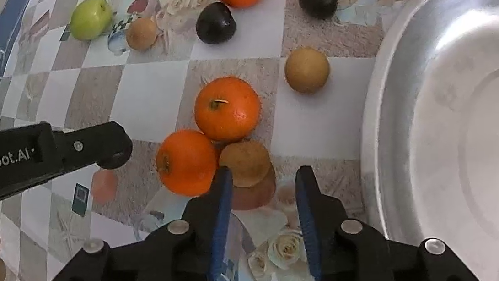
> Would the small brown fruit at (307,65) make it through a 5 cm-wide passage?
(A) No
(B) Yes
B
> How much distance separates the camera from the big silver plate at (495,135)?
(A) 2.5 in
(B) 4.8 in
B
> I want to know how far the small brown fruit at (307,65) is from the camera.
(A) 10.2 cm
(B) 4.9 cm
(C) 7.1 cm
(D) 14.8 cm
D
